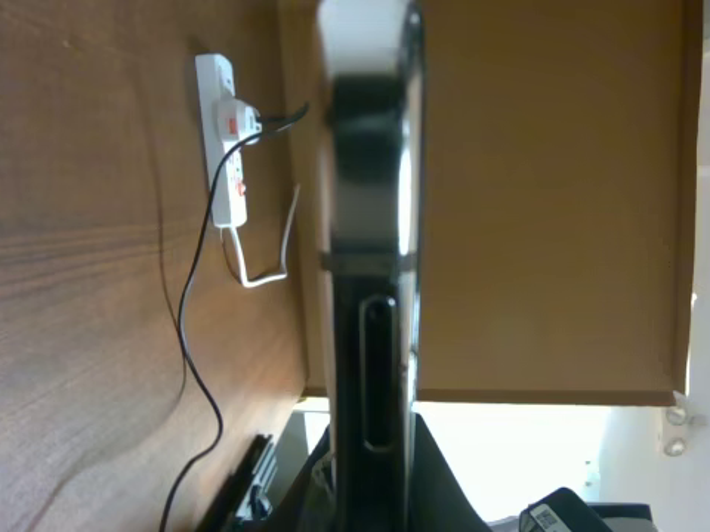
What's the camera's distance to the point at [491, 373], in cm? The depth is 98.6 cm.
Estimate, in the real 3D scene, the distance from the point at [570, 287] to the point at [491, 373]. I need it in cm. Estimated: 23.8 cm.
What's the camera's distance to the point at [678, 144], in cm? Depth: 84.9 cm.
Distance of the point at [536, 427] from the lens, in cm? Approximately 289.5 cm.
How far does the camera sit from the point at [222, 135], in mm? Close to 578 mm.
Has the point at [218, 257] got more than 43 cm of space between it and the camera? yes
